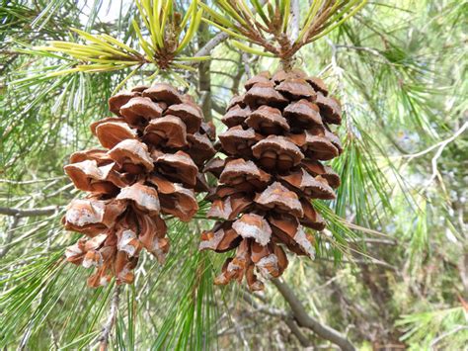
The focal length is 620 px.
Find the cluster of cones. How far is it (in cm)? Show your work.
Position in the image: (174, 177)
Endpoints: (65, 215), (340, 143)
Size in pixels = √((340 − 65)² + (215 − 143)²) = 284 px
Physical size ≈ 16.5 cm
Depth = focal length × physical size / size in pixels = 620 × 16.5 / 284 = 36.0 cm
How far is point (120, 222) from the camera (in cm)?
34.5
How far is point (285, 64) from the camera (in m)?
0.392
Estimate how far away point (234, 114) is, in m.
0.375
